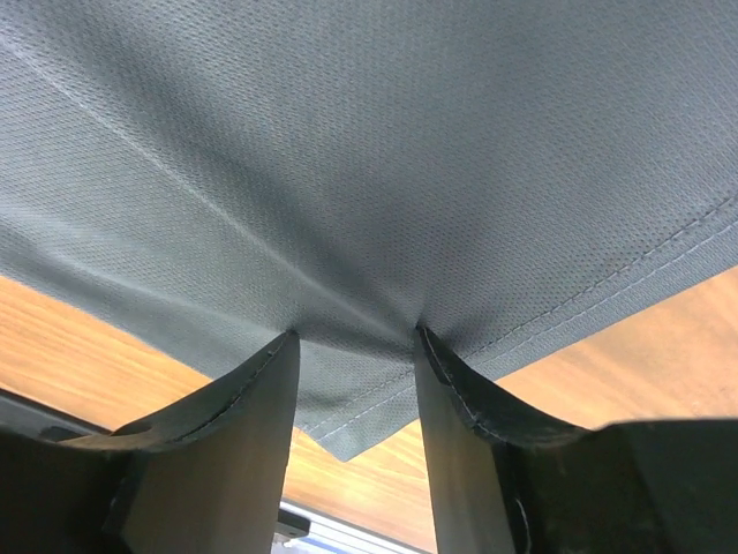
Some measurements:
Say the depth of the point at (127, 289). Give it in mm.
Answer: 148
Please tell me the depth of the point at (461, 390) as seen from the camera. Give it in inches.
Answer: 3.6
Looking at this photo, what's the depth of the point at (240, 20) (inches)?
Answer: 3.4
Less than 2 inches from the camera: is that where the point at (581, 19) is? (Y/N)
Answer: N
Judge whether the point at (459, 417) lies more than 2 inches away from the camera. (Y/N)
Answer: Y
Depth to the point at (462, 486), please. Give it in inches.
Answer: 3.0
